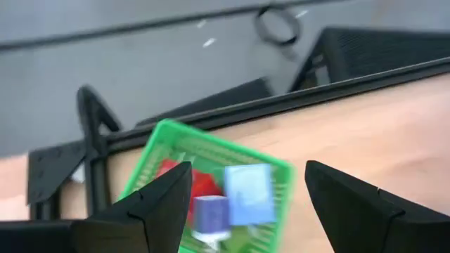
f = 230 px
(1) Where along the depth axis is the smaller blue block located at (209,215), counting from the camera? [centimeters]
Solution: About 19.6 centimeters
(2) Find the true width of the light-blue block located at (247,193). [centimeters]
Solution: About 4.2 centimeters
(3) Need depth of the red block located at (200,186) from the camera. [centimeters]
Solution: About 22.5 centimeters
